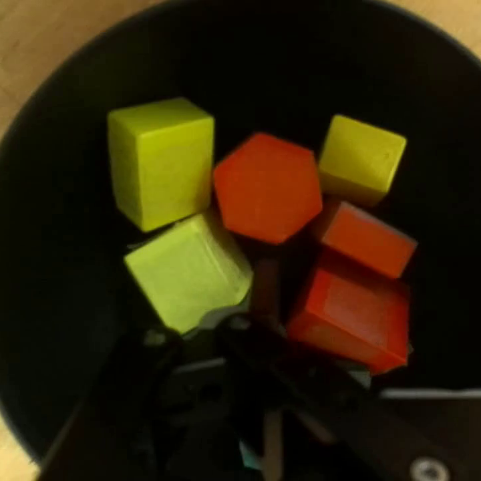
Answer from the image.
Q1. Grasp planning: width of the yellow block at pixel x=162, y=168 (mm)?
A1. 33 mm

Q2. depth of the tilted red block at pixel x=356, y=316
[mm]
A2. 168 mm

